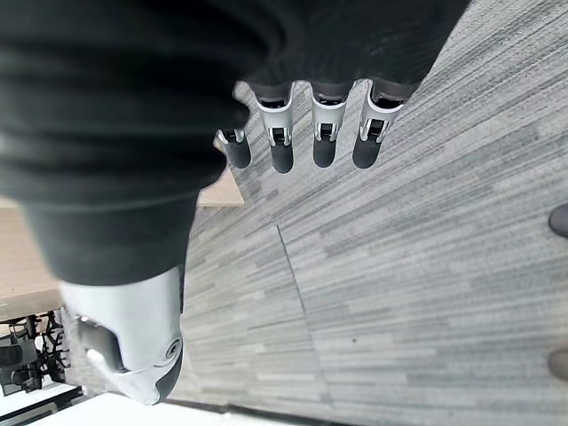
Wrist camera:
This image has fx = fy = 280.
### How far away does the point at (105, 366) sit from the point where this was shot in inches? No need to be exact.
3 inches

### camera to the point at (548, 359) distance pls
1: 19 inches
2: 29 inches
1

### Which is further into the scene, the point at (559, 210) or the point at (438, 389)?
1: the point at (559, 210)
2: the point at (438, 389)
2

